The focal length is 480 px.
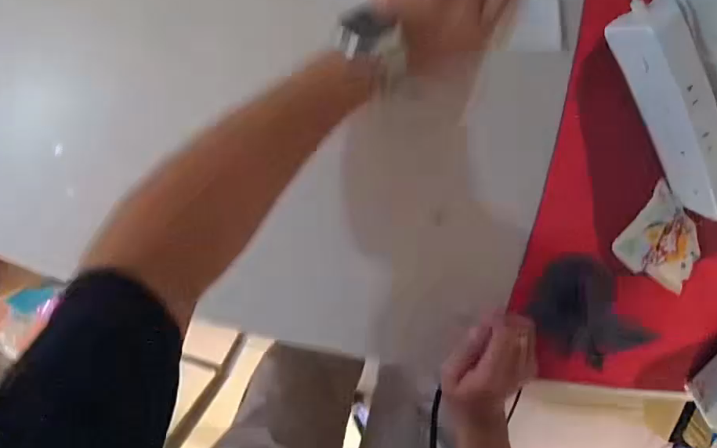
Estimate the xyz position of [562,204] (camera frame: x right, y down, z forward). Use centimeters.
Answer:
(17.5, -1.6, 38.9)

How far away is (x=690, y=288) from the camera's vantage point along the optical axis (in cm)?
38.1

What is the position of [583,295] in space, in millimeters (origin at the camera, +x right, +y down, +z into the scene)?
(203, 65, 400)

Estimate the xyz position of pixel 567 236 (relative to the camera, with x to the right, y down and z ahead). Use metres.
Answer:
(0.182, 0.012, 0.394)

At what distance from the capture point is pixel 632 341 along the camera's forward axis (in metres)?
0.403

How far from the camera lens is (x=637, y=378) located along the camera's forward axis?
1.382 feet

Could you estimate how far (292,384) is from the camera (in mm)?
692

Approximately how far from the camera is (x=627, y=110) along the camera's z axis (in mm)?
357

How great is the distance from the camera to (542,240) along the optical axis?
0.400m

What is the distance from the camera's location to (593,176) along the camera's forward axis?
37.5 centimetres

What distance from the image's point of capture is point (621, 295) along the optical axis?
39.3 centimetres

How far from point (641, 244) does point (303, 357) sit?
19.68 inches

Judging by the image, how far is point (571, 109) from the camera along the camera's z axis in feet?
1.214

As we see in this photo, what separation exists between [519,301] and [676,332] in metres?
0.177
